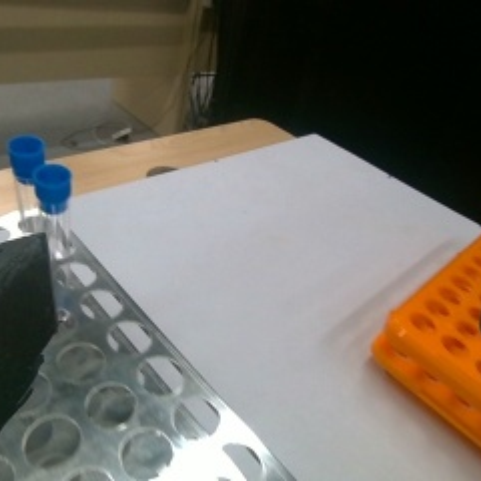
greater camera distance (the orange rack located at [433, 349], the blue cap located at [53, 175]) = orange rack
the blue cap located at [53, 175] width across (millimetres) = 15
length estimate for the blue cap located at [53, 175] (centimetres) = 2.1
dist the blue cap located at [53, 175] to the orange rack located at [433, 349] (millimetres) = 232
